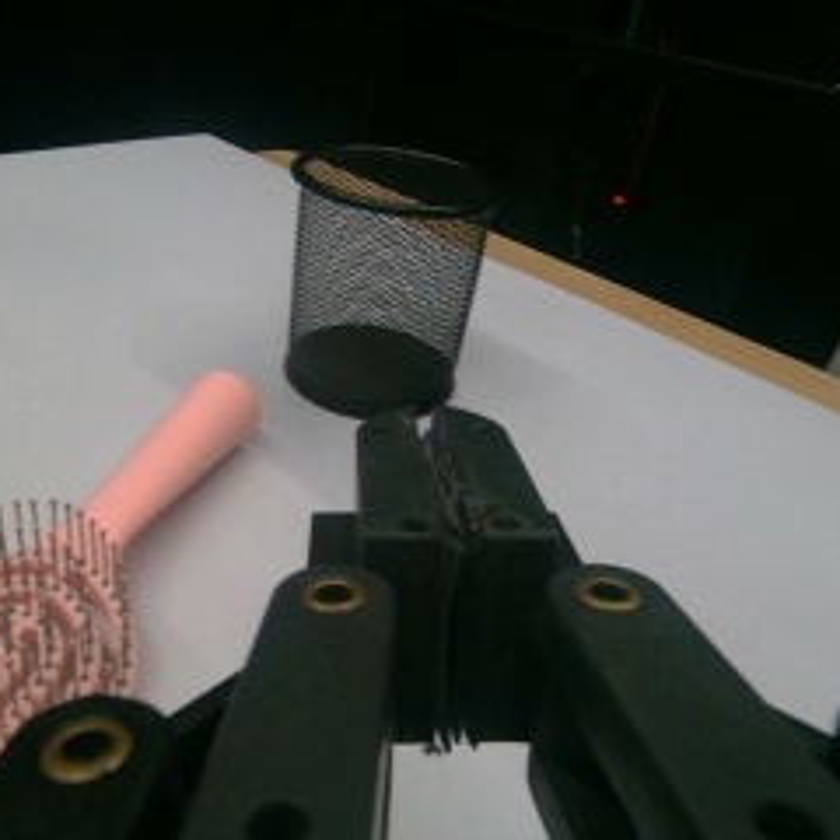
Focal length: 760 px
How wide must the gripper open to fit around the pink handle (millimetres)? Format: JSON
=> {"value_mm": 22}
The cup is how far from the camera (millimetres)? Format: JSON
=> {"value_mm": 302}
